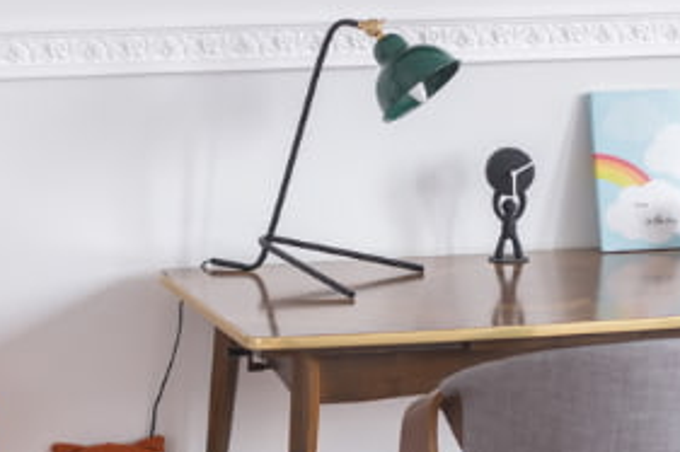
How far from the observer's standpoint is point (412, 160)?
3.94 metres

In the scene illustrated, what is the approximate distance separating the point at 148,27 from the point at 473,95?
63 centimetres

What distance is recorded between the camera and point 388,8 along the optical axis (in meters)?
3.88

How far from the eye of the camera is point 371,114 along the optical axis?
390cm

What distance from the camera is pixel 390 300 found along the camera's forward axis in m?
3.51

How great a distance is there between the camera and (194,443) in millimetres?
3944

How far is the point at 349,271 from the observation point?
378 centimetres

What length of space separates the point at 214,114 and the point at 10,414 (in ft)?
2.16

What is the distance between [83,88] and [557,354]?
4.45 feet

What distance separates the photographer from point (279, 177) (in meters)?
3.88

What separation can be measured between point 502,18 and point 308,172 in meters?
0.47

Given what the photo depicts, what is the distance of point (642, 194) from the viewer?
3.97m

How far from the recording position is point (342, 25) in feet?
12.4

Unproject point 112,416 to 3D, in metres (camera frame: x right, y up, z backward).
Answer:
(-0.42, -0.35, -3.91)

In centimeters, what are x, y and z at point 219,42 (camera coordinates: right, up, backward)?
(-22, 34, -381)

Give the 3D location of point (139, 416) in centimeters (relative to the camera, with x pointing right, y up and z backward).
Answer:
(-37, -35, -392)

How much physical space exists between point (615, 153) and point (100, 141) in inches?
38.4

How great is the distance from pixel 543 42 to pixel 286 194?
57 cm
